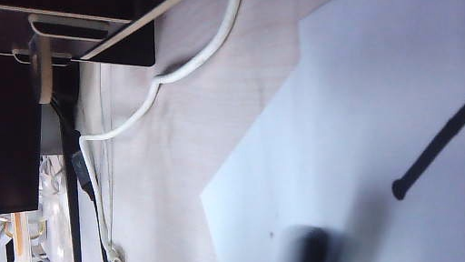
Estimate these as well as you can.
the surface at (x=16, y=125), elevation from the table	8 cm.
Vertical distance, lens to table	10 cm.
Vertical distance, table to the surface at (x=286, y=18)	0 cm.
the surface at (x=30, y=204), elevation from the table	6 cm.
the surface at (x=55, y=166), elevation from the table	3 cm.
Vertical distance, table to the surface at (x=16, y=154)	8 cm.
